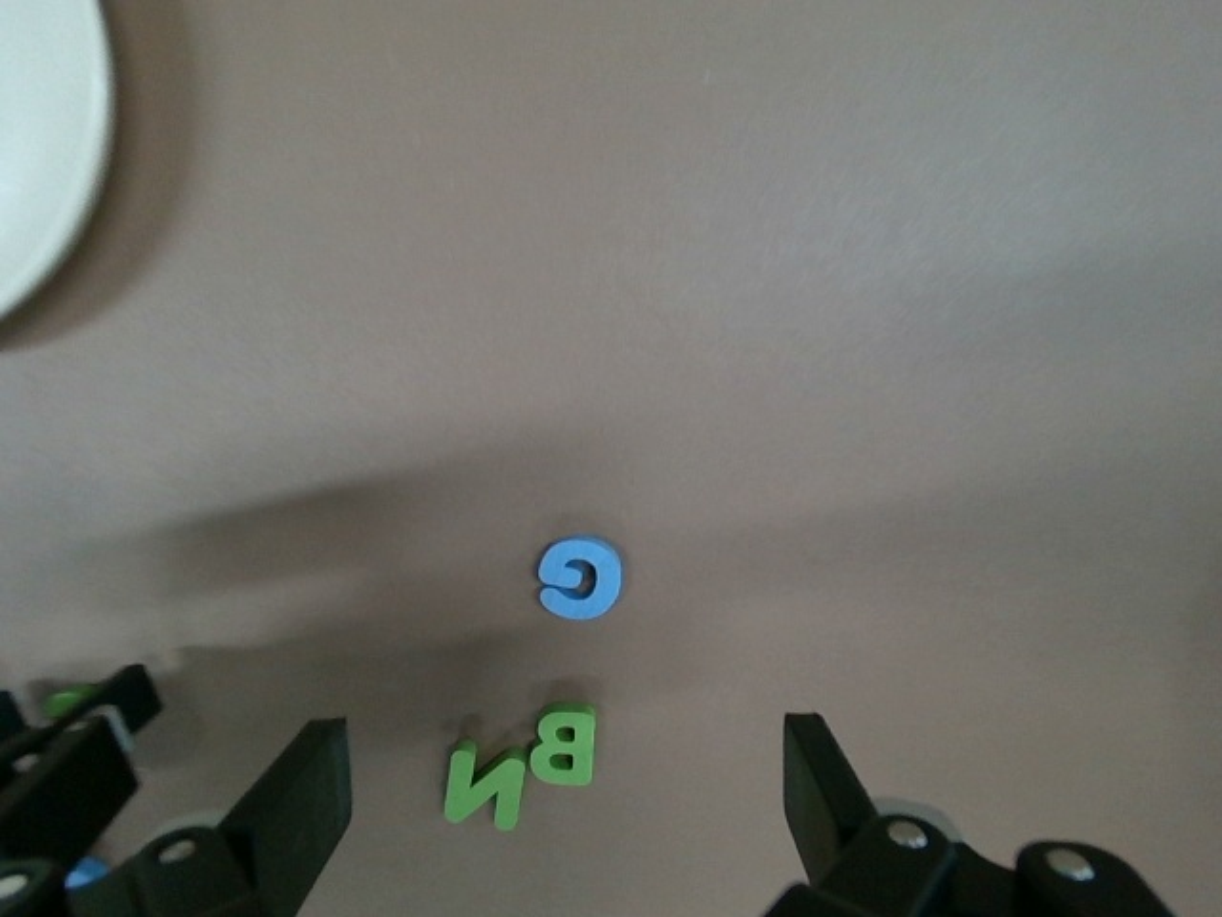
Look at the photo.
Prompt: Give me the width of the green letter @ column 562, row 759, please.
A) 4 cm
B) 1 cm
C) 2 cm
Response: C)

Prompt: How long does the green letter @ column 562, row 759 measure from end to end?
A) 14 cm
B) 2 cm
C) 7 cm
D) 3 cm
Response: D)

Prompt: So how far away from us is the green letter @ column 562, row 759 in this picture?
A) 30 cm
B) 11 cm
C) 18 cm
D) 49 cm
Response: A)

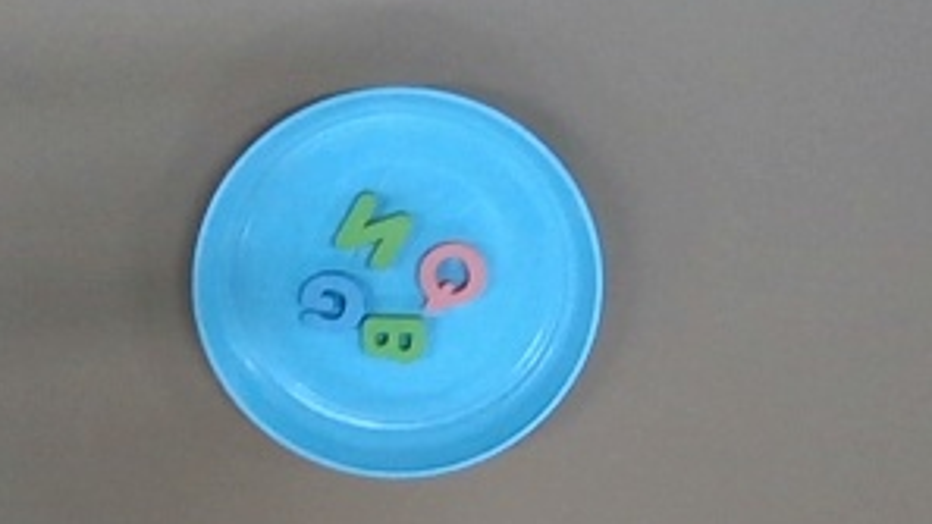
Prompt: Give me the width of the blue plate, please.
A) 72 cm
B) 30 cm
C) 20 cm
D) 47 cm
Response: C)

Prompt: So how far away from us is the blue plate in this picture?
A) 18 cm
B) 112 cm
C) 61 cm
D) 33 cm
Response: C)

